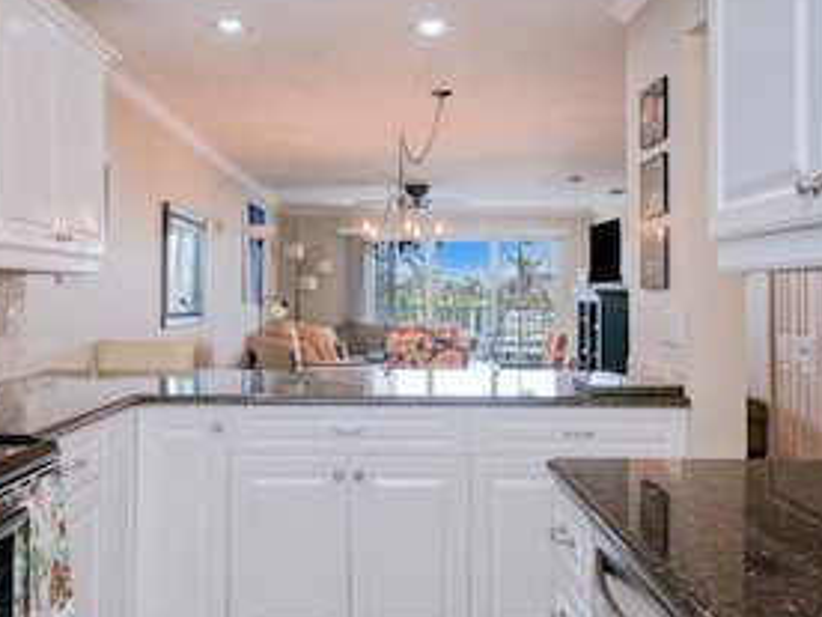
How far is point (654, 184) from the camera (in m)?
3.408
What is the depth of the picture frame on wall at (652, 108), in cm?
334.6
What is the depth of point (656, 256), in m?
3.397
